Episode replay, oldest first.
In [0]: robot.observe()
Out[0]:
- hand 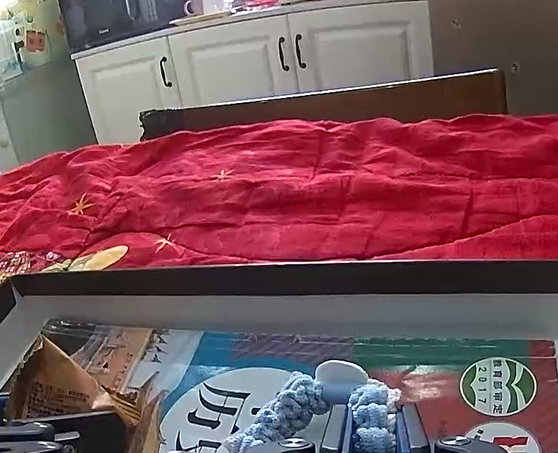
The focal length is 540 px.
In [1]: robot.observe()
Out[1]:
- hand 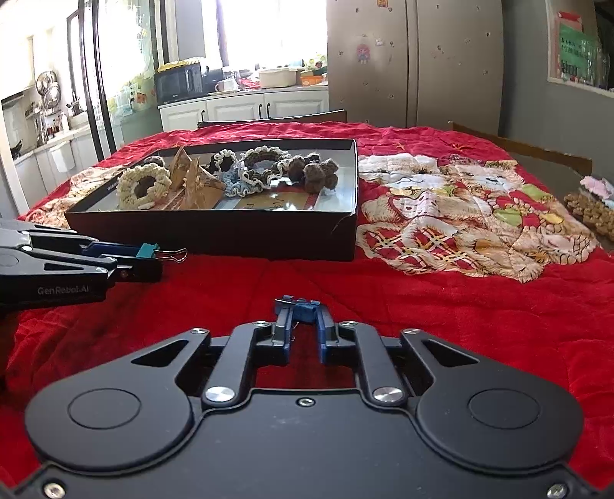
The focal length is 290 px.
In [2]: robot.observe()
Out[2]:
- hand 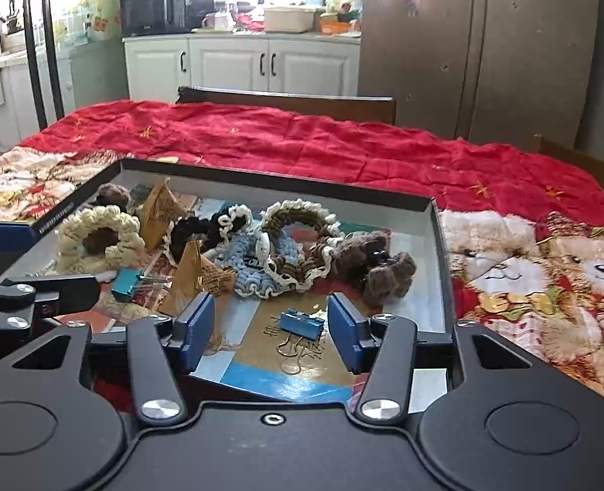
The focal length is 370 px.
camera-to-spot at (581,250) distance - 12.4 inches.
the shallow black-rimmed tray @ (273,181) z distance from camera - 13.3 inches.
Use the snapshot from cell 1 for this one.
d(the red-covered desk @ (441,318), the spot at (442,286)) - 1.2 inches.
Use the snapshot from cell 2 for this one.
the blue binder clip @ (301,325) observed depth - 9.2 inches.
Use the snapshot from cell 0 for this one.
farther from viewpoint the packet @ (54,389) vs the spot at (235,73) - The spot at (235,73).
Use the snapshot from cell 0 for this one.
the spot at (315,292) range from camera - 9.0 inches.
